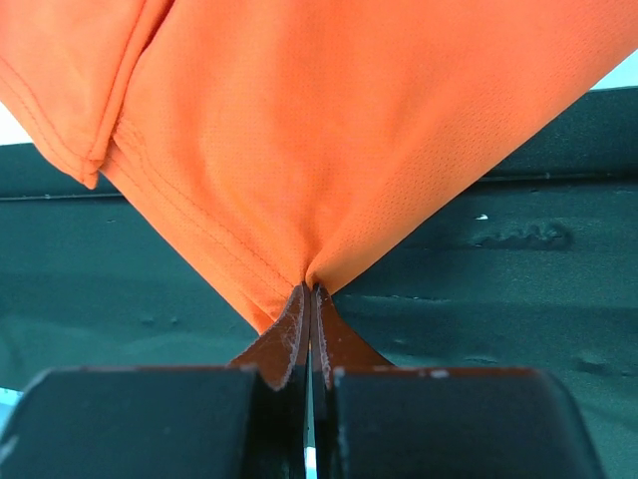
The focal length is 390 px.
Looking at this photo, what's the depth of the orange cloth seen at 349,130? About 126 millimetres.
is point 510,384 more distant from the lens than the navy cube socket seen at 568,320 I can't tell, because I don't see any navy cube socket.
